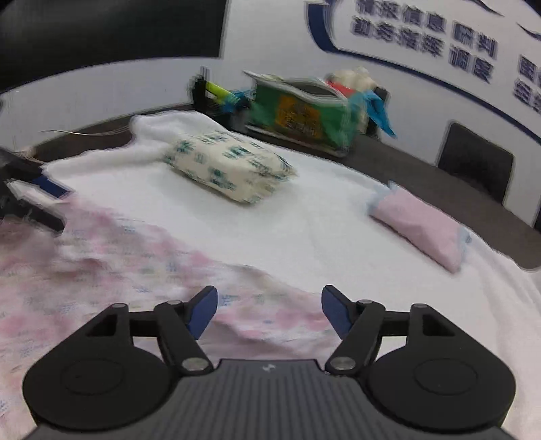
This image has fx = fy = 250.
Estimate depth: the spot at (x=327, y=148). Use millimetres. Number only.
574

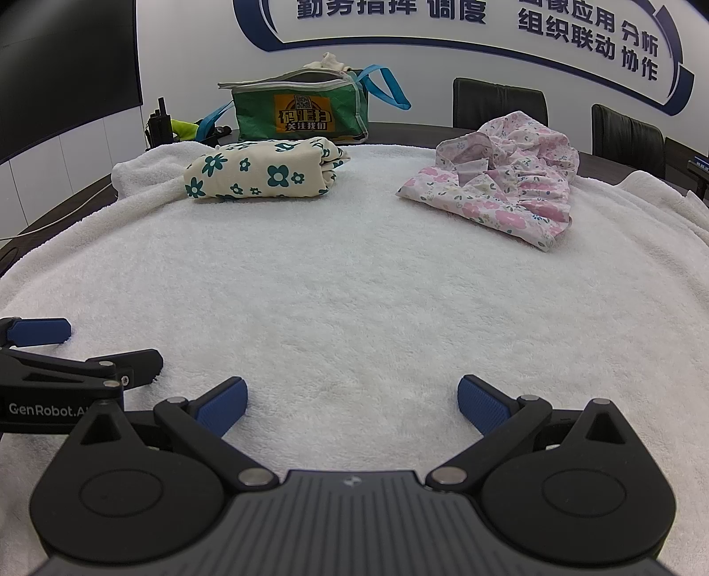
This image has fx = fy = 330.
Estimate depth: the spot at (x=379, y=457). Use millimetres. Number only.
127

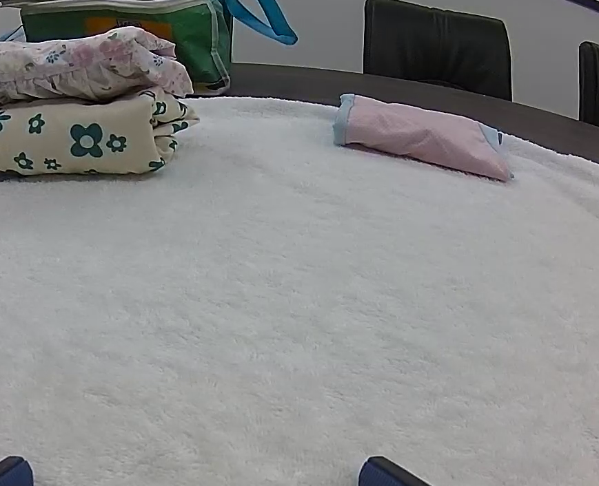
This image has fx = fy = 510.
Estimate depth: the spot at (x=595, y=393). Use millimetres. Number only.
200

